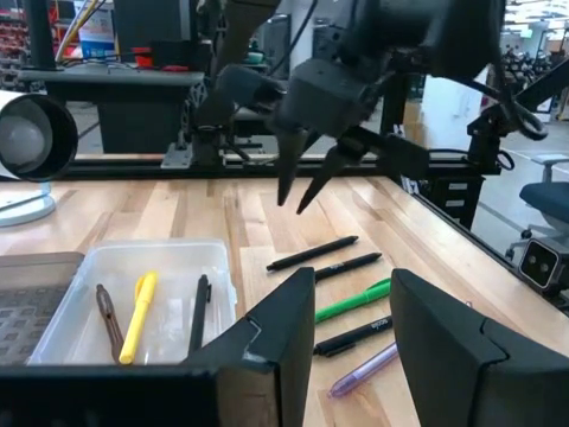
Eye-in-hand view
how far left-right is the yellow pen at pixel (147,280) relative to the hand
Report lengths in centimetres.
18.0 cm left, more or less.

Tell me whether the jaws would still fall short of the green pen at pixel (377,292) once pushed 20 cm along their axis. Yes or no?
Yes

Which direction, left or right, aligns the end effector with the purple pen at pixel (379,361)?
Should be right.

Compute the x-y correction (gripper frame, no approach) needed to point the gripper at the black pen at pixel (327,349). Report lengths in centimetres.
Go 0.3 cm left and 16.9 cm down.

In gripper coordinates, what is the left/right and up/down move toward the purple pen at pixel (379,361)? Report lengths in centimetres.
It's 4.1 cm right and 16.9 cm down.

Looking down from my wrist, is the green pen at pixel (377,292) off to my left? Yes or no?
No

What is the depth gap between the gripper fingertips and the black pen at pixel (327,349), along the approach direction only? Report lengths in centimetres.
I'd say 18.0 cm.

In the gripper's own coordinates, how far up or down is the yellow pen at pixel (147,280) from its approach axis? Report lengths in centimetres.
Shift 13.2 cm down.

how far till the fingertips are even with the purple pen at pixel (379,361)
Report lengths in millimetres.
Around 165 mm to go.

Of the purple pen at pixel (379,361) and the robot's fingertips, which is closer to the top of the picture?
The robot's fingertips are nearer the top of the picture than the purple pen at pixel (379,361).

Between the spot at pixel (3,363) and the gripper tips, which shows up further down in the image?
The spot at pixel (3,363) is further down in the image.

